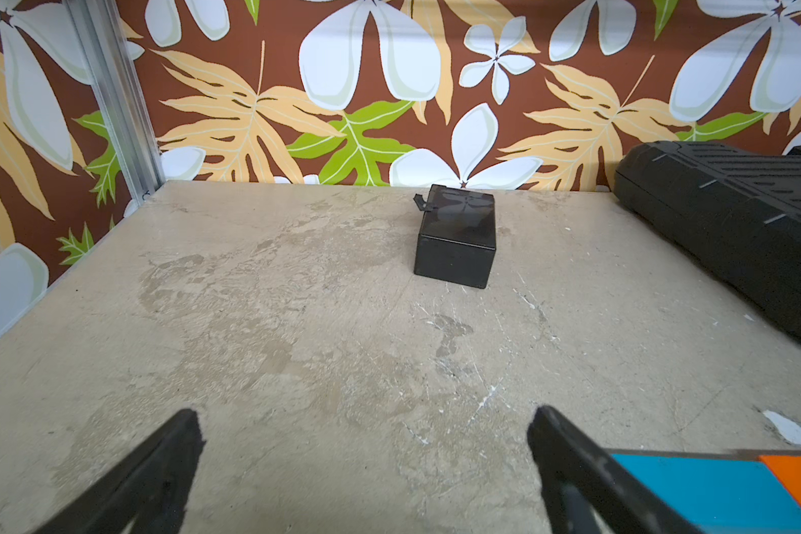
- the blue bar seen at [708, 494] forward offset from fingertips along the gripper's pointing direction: 3.9 centimeters
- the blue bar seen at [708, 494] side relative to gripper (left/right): right
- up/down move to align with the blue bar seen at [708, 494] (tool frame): down by 10.7 centimeters
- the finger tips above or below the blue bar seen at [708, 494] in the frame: above
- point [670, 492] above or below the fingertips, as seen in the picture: below
